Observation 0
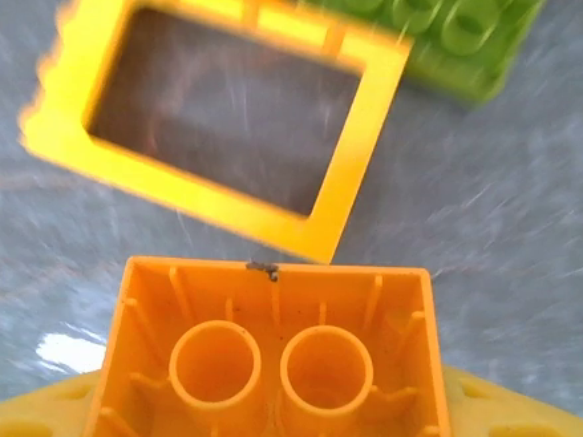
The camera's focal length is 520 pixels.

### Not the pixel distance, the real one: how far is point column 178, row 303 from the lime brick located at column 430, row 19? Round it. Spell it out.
Eleven centimetres

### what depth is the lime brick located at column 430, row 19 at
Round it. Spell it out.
Fifteen centimetres

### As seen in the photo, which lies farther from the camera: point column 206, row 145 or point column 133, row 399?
Point column 206, row 145

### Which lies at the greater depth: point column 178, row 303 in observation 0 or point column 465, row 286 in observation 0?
Point column 465, row 286 in observation 0

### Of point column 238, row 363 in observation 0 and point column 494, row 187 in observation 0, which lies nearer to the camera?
Point column 238, row 363 in observation 0

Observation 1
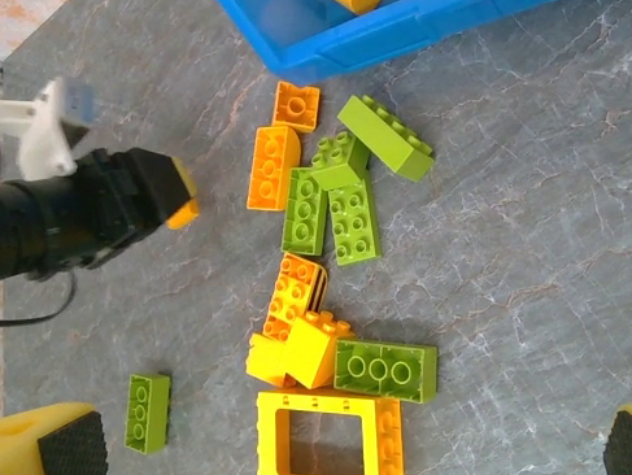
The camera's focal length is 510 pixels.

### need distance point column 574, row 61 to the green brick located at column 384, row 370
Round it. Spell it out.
Twenty-two centimetres

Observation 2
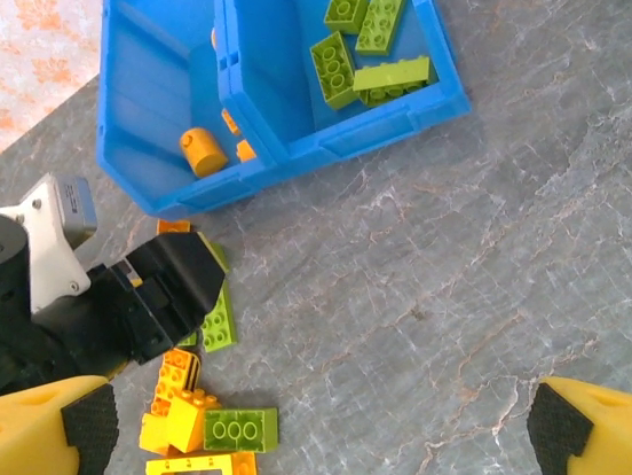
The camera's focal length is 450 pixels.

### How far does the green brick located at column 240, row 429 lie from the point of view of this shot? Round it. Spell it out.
Thirty-seven centimetres

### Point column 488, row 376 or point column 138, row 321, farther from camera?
Point column 488, row 376

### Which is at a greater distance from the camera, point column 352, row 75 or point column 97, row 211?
Point column 97, row 211

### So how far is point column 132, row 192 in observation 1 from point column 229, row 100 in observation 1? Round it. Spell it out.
Fifteen centimetres

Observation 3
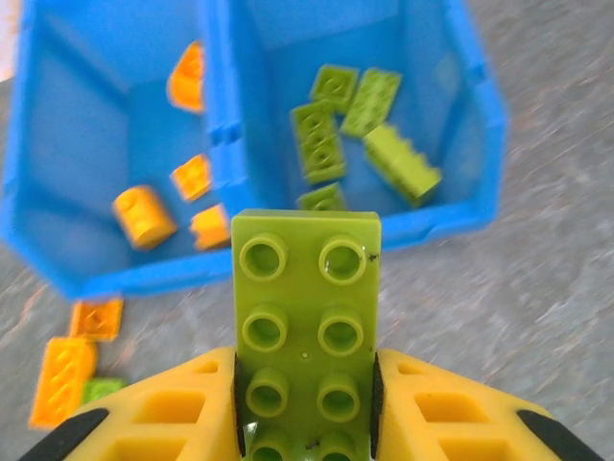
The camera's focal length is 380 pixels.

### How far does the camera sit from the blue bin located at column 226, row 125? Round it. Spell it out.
Twenty-two centimetres

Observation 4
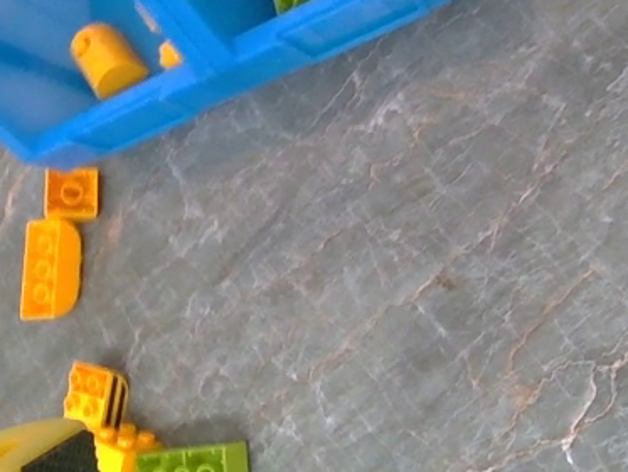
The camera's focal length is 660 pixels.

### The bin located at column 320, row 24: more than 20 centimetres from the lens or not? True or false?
True

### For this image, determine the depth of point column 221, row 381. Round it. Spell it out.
Thirty-nine centimetres

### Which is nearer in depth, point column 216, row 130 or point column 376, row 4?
Point column 376, row 4

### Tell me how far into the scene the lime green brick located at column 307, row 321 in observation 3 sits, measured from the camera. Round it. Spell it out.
Eight centimetres

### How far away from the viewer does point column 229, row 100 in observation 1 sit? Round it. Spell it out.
Forty-six centimetres

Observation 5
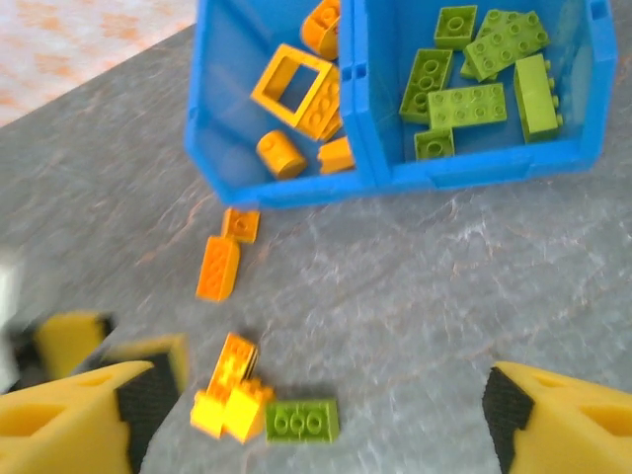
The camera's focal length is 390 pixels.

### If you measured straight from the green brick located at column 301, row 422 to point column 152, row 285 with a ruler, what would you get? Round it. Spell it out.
Twenty-four centimetres

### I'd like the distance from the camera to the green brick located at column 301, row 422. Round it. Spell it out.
Thirty-four centimetres

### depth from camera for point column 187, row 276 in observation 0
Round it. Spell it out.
Eight centimetres

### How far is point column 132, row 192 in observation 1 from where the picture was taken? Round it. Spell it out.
Thirty-five centimetres

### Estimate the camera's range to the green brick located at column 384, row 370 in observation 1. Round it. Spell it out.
Thirty-two centimetres

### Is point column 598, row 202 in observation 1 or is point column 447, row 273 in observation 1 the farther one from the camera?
Point column 447, row 273 in observation 1

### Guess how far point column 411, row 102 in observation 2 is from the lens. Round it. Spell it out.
Thirty-two centimetres

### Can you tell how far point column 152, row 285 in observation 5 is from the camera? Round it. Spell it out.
Forty-six centimetres

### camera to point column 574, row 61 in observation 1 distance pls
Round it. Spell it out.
Twenty-eight centimetres

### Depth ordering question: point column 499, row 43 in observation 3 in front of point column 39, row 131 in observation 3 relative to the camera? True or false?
False

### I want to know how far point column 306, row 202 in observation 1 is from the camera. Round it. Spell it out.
Thirty-seven centimetres

